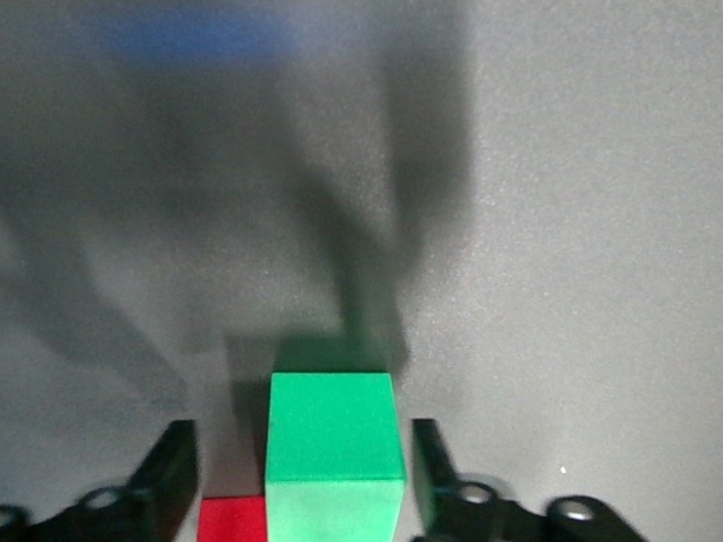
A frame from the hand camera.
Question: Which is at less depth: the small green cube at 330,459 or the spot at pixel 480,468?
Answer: the small green cube at 330,459

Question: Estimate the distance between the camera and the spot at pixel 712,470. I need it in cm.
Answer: approx. 22.3 cm

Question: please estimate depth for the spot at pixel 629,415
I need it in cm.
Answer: approx. 19.3 cm

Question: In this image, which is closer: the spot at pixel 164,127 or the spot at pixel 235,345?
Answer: the spot at pixel 164,127

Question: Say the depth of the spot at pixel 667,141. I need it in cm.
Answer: approx. 12.5 cm

